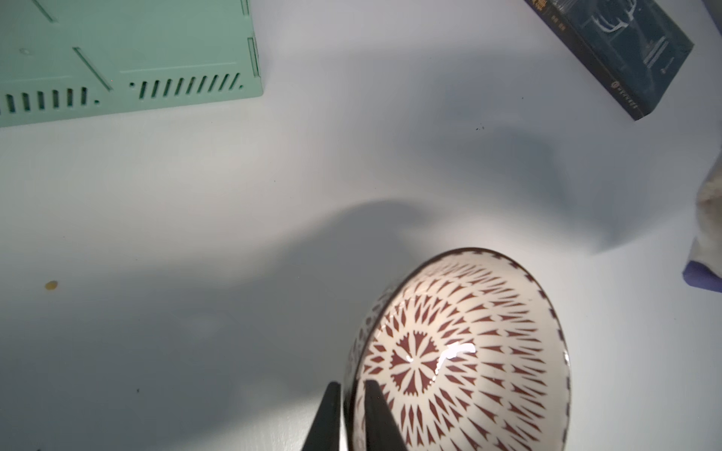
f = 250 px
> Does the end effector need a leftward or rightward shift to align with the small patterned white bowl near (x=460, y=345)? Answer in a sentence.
I'd say right.
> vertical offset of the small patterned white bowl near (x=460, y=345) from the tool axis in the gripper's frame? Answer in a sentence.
You'd move 25 mm down.
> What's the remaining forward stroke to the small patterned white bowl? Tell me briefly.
40 mm forward.
